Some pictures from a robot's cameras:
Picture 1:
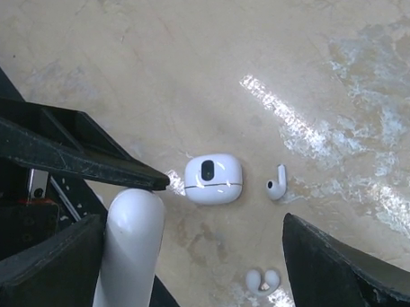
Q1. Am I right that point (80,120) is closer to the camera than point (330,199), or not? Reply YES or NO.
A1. YES.

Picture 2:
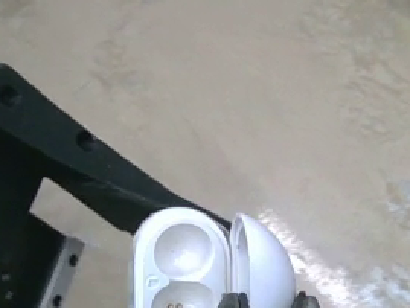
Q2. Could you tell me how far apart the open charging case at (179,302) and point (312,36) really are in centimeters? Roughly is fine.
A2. ~44 centimetres.

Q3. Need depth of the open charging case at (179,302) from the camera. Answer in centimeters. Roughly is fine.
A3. ~15 centimetres.

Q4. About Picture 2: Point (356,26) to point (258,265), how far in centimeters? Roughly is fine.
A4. ~45 centimetres.

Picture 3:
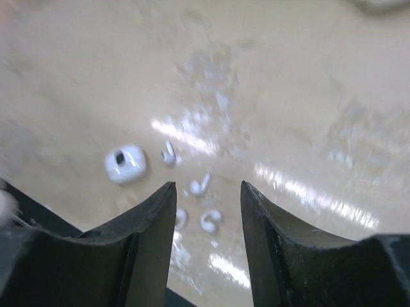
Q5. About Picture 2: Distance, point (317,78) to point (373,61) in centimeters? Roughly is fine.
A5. ~5 centimetres.

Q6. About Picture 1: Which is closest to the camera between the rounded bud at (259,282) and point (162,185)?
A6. Point (162,185).

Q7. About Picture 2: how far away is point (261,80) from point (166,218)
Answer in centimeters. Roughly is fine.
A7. ~41 centimetres.

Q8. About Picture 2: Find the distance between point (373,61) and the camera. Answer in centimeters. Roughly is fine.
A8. ~52 centimetres.

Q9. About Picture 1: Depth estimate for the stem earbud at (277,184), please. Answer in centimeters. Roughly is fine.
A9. ~30 centimetres.

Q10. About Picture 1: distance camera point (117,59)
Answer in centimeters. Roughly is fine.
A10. ~41 centimetres.

